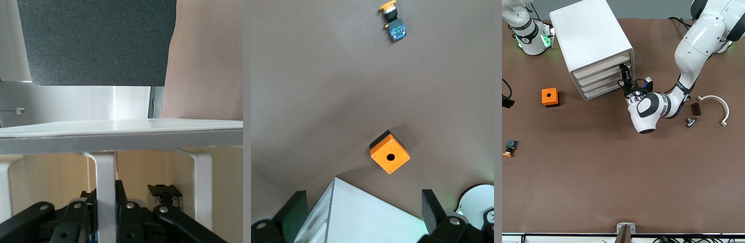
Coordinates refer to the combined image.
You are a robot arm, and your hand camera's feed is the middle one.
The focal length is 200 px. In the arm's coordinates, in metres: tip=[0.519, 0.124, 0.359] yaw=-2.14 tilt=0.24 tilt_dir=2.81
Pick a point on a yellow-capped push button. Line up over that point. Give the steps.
Yellow-capped push button: pixel (392, 23)
Spot straight below the gripper: (362, 97)
Error right in the image ≈ 0.070 m
Error up in the image ≈ 0.169 m
Image right, in the arm's axes = (cos(yaw), sin(yaw)) = (cos(-2.14), sin(-2.14)) = (-0.539, -0.842)
Image up, in the arm's axes = (-sin(yaw), cos(yaw)) = (0.842, -0.539)
Move = error right × image right + error up × image up = 0.070 × (-0.539, -0.842) + 0.169 × (0.842, -0.539) = (0.105, -0.150) m
New position = tip + move = (0.519, 0.124) + (0.105, -0.150) = (0.624, -0.026) m
Length of the move = √(0.105² + (-0.150)²) = 0.183 m
Lined up before the move (within 0.02 m)? 0.183 ≥ 0.02, so no
